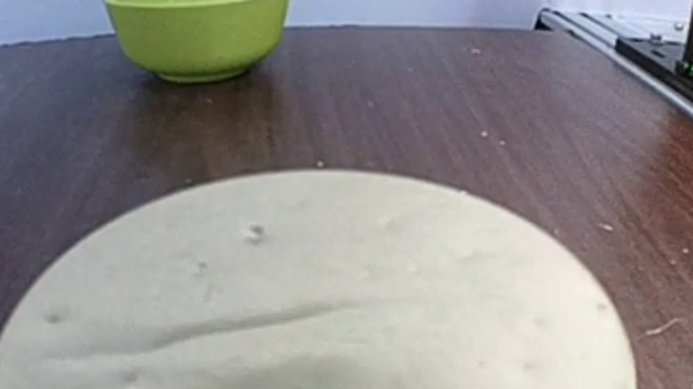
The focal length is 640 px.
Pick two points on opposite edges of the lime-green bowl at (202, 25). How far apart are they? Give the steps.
True span ~ 9.5 cm
Edges: (116, 31), (283, 23)
Span in the image = sqrt((283 - 116)**2 + (31 - 23)**2) = 167 px
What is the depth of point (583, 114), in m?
0.320
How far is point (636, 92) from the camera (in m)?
0.358
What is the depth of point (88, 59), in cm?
40.0
